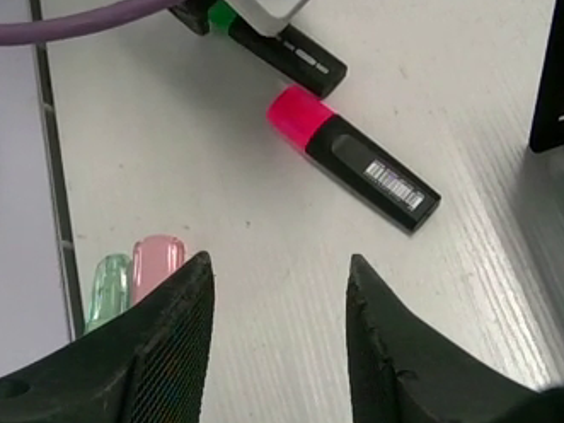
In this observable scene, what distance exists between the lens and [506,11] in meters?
0.37

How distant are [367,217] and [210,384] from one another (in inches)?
4.58

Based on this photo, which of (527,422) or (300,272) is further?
(300,272)

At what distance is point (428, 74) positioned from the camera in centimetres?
36.6

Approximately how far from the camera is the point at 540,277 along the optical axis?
1.033 ft

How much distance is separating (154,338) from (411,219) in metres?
0.25

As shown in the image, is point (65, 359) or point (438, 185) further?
point (438, 185)

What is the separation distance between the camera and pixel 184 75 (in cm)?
40.6

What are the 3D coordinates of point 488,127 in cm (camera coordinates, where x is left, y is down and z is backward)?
(-10.9, -4.4, -34.7)

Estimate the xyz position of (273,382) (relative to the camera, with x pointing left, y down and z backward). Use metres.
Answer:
(0.004, 0.084, -0.331)

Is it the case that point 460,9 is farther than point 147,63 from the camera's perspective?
No

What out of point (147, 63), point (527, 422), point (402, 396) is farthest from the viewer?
point (147, 63)

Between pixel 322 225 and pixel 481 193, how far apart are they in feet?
0.27

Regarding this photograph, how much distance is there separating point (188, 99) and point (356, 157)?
11.7cm

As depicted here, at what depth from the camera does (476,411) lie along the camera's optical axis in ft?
0.23

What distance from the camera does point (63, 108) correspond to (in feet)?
1.38

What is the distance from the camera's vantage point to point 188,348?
0.12m

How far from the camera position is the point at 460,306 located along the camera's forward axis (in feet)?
1.05

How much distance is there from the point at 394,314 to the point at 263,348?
23.6 cm

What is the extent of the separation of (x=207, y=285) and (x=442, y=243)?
0.702 feet

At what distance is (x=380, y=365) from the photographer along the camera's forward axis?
3.49 inches

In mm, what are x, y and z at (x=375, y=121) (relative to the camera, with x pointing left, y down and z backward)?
(-52, -49, -364)

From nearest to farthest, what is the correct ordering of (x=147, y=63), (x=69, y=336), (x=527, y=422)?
(x=527, y=422) < (x=69, y=336) < (x=147, y=63)
